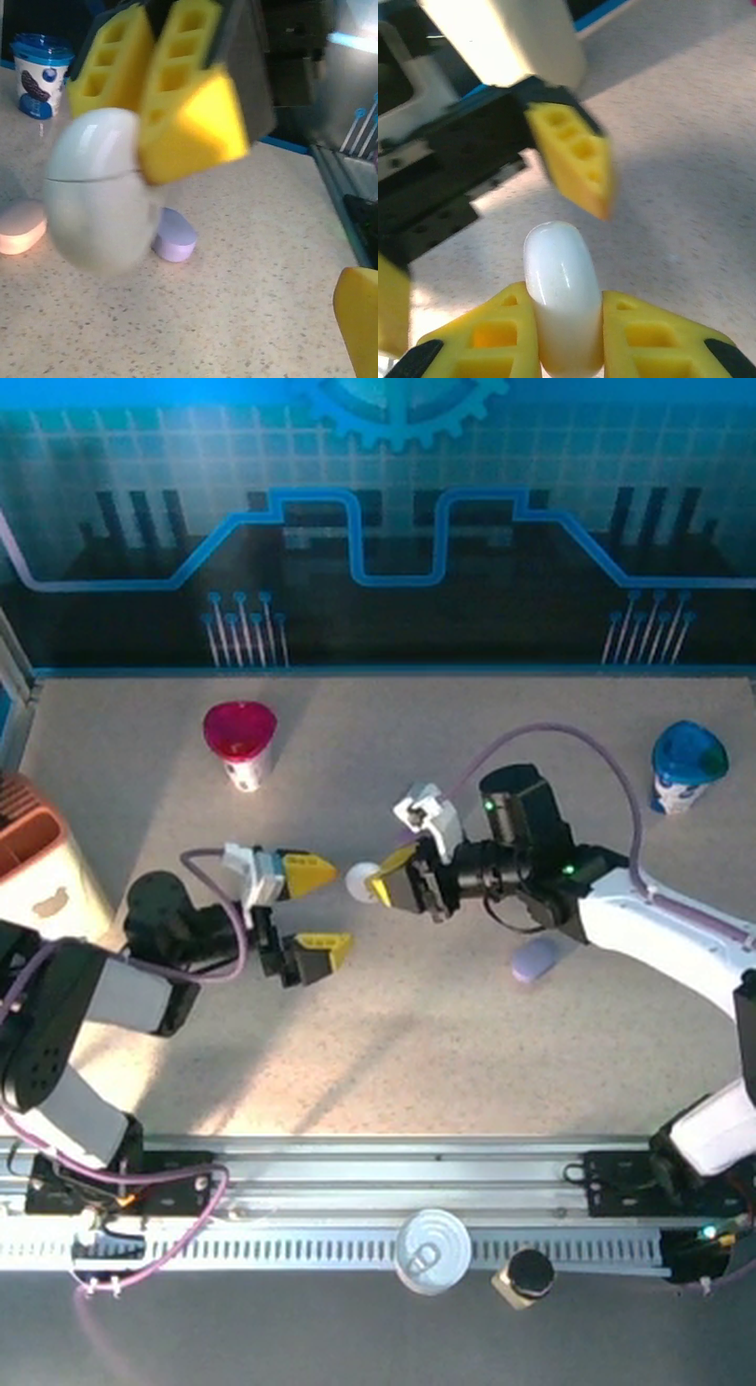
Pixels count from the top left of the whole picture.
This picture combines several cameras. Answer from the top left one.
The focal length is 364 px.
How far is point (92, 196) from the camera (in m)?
0.090
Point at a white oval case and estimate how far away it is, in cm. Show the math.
Location: (96, 192)
Opposite edges: (85, 113), (117, 273)
Size in the image = √((117 - 85)² + (273 - 113)²) = 163 px
True size ≈ 4.4 cm
Distance from the camera = focal length · true size / size in the image = 364 · 4.4 / 163 = 9.8 cm
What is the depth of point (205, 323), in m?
0.285
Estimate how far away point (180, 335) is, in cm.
27.1
